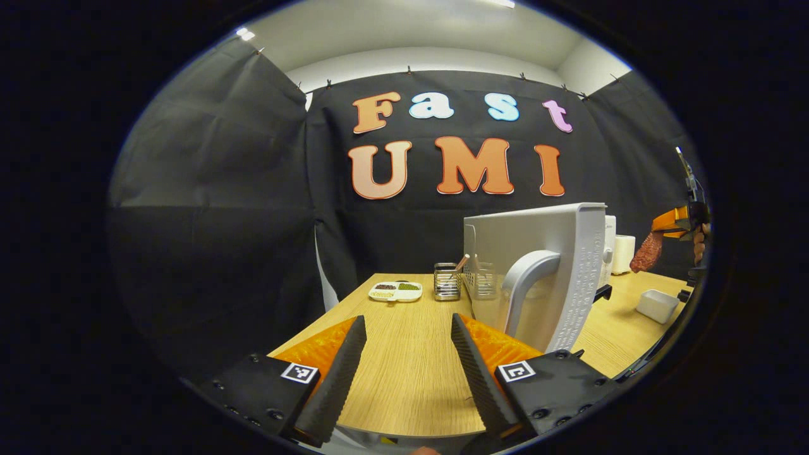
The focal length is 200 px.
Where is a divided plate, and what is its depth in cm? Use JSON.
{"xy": [395, 291], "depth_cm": 60.4}
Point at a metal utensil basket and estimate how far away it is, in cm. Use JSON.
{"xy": [447, 281], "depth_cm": 56.7}
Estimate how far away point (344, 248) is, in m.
1.06
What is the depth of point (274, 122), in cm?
69.4
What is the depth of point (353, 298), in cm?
56.7
